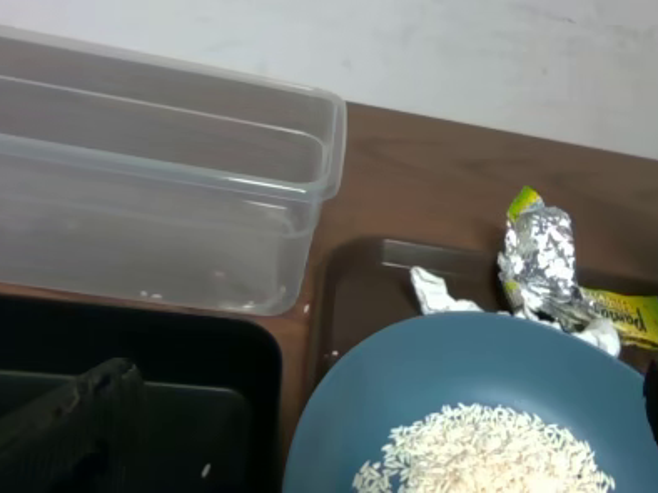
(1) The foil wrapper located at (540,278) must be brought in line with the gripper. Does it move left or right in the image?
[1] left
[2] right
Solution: 1
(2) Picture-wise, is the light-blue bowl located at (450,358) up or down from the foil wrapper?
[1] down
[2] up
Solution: 1
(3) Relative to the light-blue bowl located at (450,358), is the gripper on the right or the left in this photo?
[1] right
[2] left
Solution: 2
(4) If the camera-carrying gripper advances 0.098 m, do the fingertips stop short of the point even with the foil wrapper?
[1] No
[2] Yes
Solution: 2
